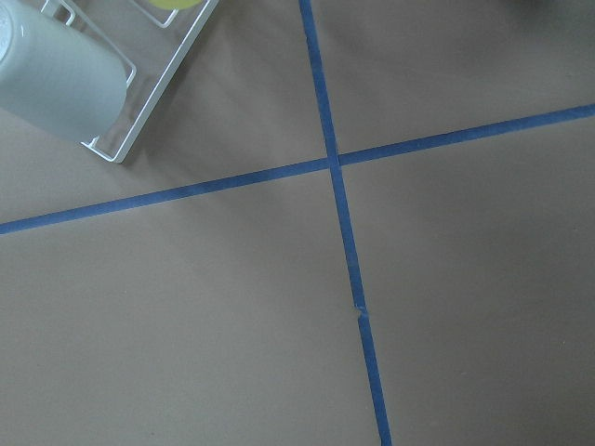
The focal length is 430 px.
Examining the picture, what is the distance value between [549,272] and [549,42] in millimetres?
192

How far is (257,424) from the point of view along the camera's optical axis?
39.4 centimetres

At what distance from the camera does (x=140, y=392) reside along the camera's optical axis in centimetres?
40.3

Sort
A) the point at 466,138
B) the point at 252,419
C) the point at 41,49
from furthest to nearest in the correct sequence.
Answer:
the point at 252,419 → the point at 466,138 → the point at 41,49

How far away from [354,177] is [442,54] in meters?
0.126

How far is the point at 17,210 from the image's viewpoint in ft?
1.329

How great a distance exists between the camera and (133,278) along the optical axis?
39.8cm

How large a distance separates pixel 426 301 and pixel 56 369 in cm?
35.0

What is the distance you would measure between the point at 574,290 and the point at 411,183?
16.3 centimetres

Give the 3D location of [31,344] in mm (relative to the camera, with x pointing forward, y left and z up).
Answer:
(411, 254, -113)

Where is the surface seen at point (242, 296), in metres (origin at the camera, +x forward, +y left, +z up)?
(0.390, 0.050, -0.064)

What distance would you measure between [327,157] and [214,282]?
0.151 m

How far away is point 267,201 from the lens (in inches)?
15.11

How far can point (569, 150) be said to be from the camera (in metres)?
0.359

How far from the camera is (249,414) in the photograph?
15.53 inches

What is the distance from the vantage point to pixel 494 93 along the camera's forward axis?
0.362 meters

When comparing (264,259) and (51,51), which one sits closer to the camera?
(51,51)

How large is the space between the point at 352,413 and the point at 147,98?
337 mm

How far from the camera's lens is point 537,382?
1.214 feet

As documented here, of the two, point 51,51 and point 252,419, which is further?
point 252,419

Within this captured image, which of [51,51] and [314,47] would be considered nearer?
[51,51]

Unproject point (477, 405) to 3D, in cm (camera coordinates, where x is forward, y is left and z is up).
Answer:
(37.5, -15.6, -15.7)

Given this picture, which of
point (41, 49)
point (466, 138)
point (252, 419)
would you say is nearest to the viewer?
point (41, 49)
